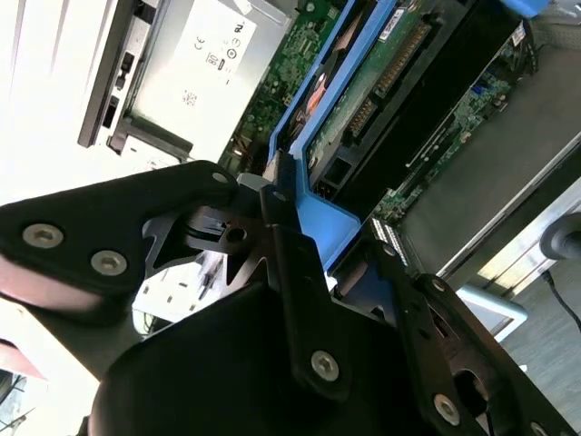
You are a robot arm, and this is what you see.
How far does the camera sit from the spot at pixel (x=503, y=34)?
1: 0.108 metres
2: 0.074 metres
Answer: 1: 0.108 metres
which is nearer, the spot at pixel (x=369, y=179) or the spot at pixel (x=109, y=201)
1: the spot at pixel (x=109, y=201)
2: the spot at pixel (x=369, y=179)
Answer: 1: the spot at pixel (x=109, y=201)
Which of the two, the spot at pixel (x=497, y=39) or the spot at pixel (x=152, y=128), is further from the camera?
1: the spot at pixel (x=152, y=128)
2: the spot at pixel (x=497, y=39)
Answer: 1: the spot at pixel (x=152, y=128)
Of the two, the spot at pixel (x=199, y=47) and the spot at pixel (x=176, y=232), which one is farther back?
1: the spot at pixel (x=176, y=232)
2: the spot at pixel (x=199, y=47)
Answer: 2: the spot at pixel (x=199, y=47)
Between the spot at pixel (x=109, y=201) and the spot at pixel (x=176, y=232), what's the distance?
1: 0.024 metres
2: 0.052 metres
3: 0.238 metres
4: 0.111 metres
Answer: 1: 0.024 metres
